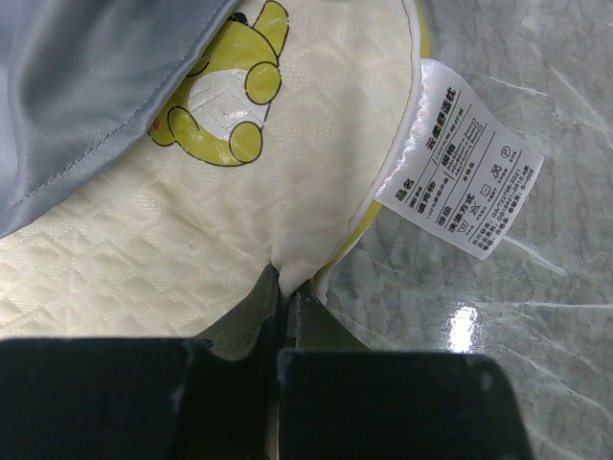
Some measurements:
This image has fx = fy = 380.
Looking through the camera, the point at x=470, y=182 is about 14 cm away.
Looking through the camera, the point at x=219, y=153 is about 12 cm away.
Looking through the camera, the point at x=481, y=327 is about 20 cm away.
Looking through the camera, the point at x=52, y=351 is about 3 cm away.
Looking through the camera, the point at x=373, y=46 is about 12 cm away.
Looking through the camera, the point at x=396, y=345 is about 20 cm away.
